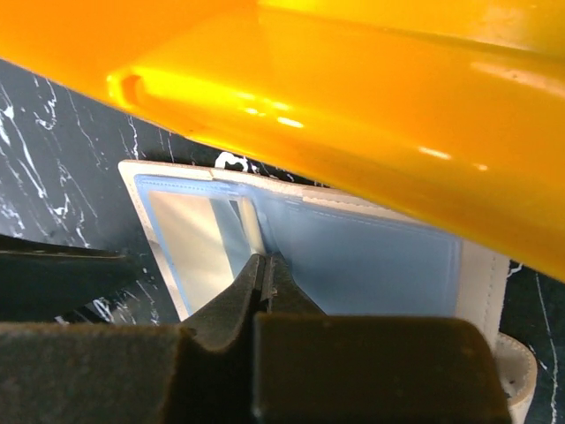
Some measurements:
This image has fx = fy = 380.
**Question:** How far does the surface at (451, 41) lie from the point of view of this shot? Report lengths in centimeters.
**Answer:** Approximately 7.7 centimeters.

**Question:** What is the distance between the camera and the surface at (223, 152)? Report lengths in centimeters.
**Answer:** 14.1 centimeters or so.

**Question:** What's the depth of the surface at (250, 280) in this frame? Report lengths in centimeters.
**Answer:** 10.9 centimeters or so.

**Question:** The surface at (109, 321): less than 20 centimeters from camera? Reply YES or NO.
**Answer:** NO

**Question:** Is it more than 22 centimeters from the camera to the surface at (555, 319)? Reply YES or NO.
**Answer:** NO

